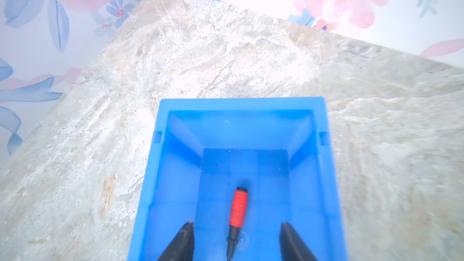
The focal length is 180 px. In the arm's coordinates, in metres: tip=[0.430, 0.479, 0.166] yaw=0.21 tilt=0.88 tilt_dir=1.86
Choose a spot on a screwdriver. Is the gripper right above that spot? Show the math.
Screwdriver: at (240, 199)
Spot straight below the gripper: (249, 220)
Gap right in the picture ≈ -0.008 m
Gap up in the picture ≈ 0.023 m
Picture right, in the arm's axes = (cos(yaw), sin(yaw)) = (cos(0.21), sin(0.21)) = (0.978, 0.208)
Picture up, in the arm's axes = (-sin(yaw), cos(yaw)) = (-0.208, 0.978)
Move = gap right × picture right + gap up × picture up = -0.008 × (0.978, 0.208) + 0.023 × (-0.208, 0.978) = (-0.013, 0.021) m
Goal = tip + move = (0.430, 0.479) + (-0.013, 0.021) = (0.417, 0.500) m
Length of the move = √((-0.013)² + 0.021²) = 0.025 m
Lined up (within 0.02 m)? 0.025 ≥ 0.02, so no
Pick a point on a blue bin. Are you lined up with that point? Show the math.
Blue bin: at (254, 143)
Spot straight below the gripper: (249, 220)
Gap right in the picture ≈ 0.011 m
Gap up in the picture ≈ 0.090 m
Picture right, in the arm's axes = (cos(yaw), sin(yaw)) = (cos(0.21), sin(0.21)) = (0.978, 0.208)
Picture up, in the arm's axes = (-sin(yaw), cos(yaw)) = (-0.208, 0.978)
Move = gap right × picture right + gap up × picture up = 0.011 × (0.978, 0.208) + 0.090 × (-0.208, 0.978) = (-0.008, 0.090) m
Goal = tip + move = (0.430, 0.479) + (-0.008, 0.090) = (0.422, 0.569) m
Length of the move = √((-0.008)² + 0.090²) = 0.090 m
Lined up (within 0.02 m)? 0.090 ≥ 0.02, so no
